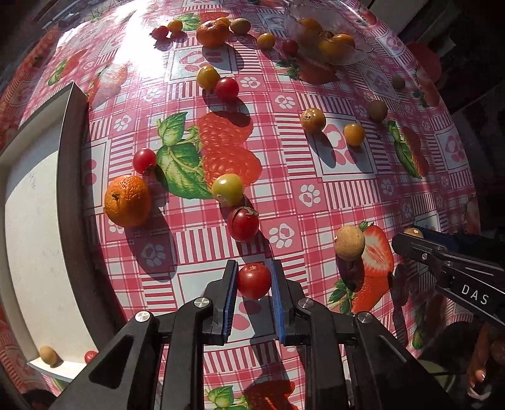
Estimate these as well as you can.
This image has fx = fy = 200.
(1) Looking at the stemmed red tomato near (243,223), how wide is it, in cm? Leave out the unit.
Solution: 2.1
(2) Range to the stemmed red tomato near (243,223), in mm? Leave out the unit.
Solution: 123
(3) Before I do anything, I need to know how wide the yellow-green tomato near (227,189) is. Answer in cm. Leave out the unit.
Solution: 2.2
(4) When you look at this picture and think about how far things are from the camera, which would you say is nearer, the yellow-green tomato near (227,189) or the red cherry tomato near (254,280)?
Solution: red cherry tomato
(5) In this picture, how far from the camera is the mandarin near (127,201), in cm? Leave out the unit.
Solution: 10.3
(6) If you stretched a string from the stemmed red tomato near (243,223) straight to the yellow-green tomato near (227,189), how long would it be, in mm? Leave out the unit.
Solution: 25
